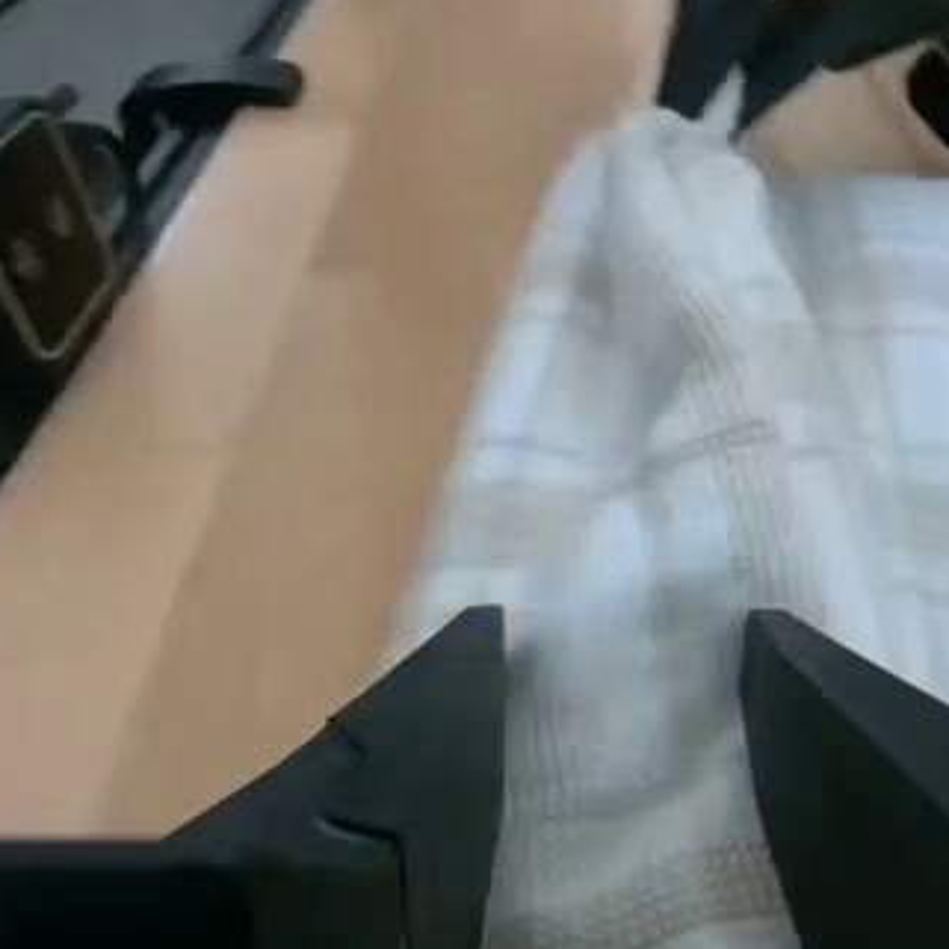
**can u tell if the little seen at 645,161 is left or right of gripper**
right

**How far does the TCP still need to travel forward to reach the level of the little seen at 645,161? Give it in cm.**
14.5 cm

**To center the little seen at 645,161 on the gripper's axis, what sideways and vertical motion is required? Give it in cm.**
1.3 cm right, then 4.6 cm up

